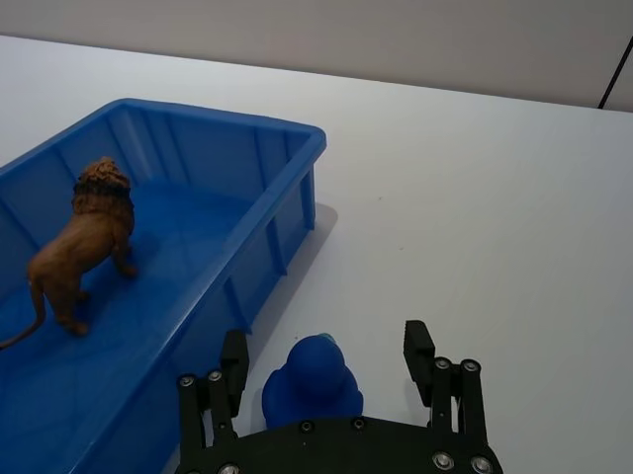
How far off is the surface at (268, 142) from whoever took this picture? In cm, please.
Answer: 26.5
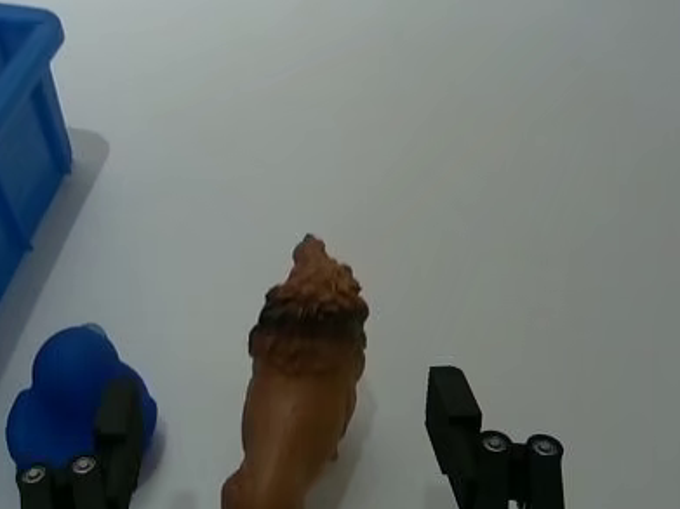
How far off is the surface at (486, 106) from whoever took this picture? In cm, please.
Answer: 36.0
